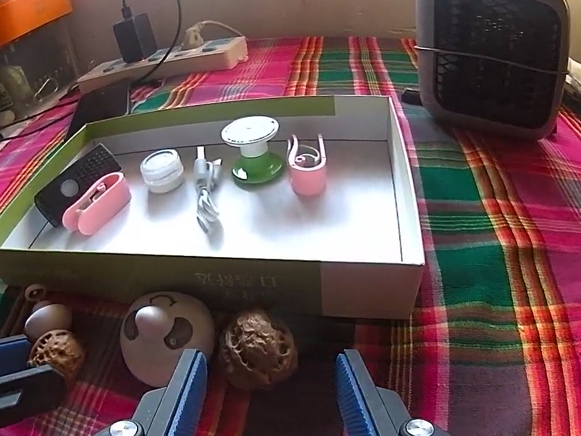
**Question:** Find the distance between the round white gadget seen at (162,169) and the camera.
**Answer:** 22.1 centimeters.

**Question:** distance camera the power strip seen at (221,53)
**Answer:** 38.5 centimeters.

**Question:** Is the round white gadget seen at (162,169) more than 1.1 centimeters in width? Answer yes or no.
**Answer:** Yes.

